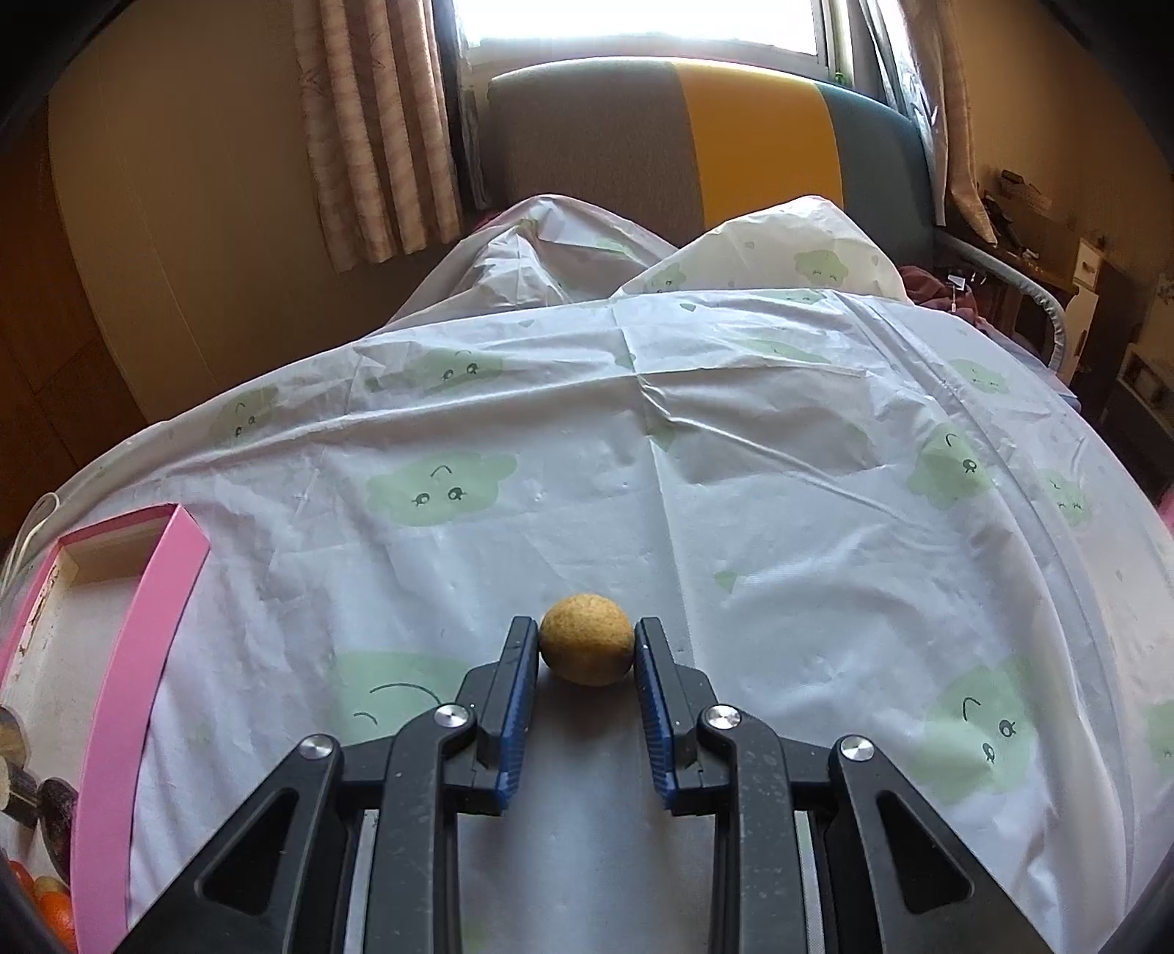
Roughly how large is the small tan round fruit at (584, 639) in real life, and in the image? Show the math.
True size ≈ 2.5 cm
Edges: (539, 639), (633, 639)
Apparent size = 633 - 539 = 94 px
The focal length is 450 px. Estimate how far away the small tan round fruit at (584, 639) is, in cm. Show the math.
Distance from the camera = focal length * true size / apparent size = 450 * 2.5 / 94 = 12.0 cm
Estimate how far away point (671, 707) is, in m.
0.083
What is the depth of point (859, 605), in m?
0.125
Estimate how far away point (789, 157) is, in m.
0.674
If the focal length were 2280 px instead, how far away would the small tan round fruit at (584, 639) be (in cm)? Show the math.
Distance from the camera = focal length * true size / apparent size = 2280 * 2.5 / 94 = 60.6 cm
